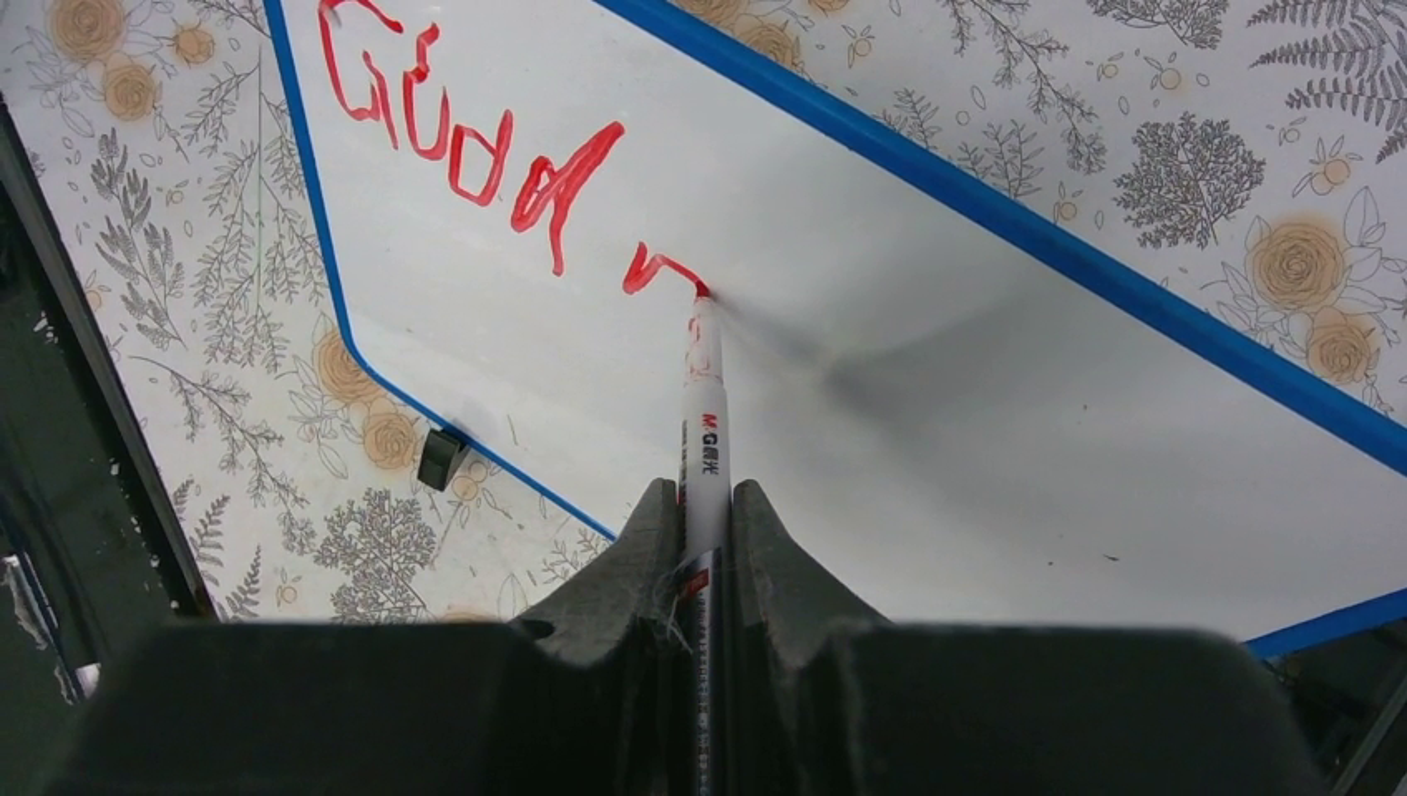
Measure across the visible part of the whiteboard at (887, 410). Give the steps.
True span ≈ 30.0 cm
Edges: (281, 64), (1274, 631)
Apparent span = √((1274 - 281)² + (631 - 64)²) = 1143 px
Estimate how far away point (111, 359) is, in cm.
34.9
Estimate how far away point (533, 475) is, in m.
0.302
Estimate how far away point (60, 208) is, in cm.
35.1
